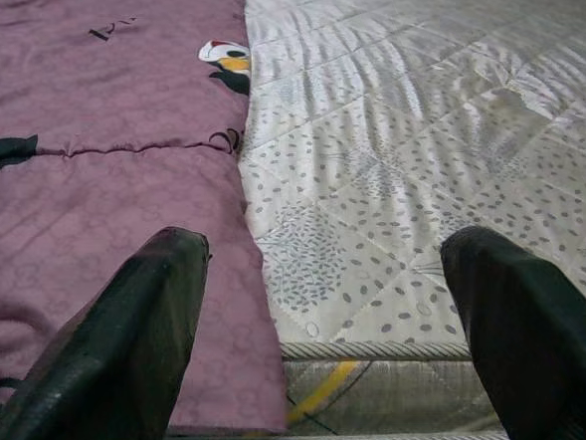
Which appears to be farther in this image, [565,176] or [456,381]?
[565,176]

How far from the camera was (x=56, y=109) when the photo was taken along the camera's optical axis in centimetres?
37.8

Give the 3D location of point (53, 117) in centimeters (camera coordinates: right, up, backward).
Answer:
(-21.8, 9.3, -36.7)

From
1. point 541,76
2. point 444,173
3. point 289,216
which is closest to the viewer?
point 289,216

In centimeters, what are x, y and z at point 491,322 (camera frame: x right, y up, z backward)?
(4.0, -2.0, -8.0)

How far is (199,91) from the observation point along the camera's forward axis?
421 millimetres

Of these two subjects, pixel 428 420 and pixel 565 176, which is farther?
pixel 565 176

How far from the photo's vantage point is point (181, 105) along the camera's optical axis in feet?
1.31

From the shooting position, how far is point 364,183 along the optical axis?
1.241 feet

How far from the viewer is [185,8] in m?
0.58

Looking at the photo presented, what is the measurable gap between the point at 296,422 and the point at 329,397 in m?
0.03

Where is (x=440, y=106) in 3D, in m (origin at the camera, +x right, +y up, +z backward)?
(0.184, 0.142, -0.498)

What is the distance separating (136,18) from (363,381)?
535mm

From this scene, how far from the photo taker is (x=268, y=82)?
0.50m

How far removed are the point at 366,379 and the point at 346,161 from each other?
21.5 cm

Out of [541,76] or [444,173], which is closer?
[444,173]

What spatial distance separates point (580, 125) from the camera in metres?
0.49

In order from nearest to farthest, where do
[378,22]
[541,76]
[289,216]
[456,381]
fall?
[456,381] < [289,216] < [541,76] < [378,22]

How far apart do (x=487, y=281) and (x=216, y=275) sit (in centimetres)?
19.1

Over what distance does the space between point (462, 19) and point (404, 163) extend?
1.635 ft

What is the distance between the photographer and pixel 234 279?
0.820 feet

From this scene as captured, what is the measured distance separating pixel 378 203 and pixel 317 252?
0.273 ft

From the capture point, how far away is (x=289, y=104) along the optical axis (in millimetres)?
470
